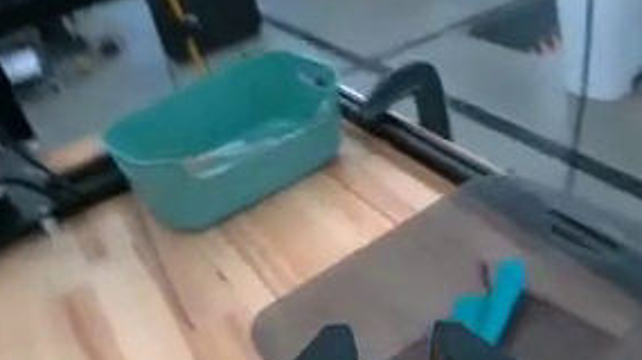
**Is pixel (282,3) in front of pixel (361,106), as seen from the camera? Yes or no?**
No

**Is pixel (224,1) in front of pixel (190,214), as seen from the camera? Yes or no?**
No

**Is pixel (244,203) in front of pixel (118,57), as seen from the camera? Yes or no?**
Yes

